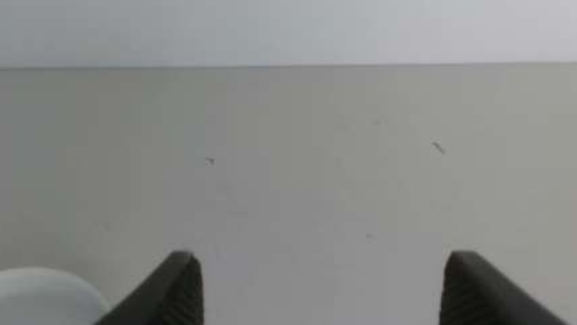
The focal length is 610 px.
The spot at pixel 246,280 — depth? Measure in centimeters. Digits only.
Answer:
47.3
At what distance from the camera does the spot at pixel 572,175 appear? Measure in centimeters. Digits only.
Answer:
51.0
Find the distance between the spot at pixel 62,171 and the camera. Measure in centimeters. Digits only.
Answer:
57.9
Report the depth value at the spot at pixel 368,253. Measure in centimeters. Digits only.
Answer:
47.5
Determine the distance from the spot at pixel 62,171 to the spot at pixel 368,253. Measure in centimeters. Digits only.
Answer:
30.2
Is the distance from the camera to the spot at pixel 523,233 greater than the distance to the spot at pixel 540,44? (yes/no)
Answer:
No.
Estimate the camera's range to the spot at pixel 416,79. Measure in centimeters. Digits only.
Answer:
61.7
how far is the spot at pixel 416,79 from the spot at pixel 540,44 in real life
Measure in centimeters. Digits only.
Answer:
12.3
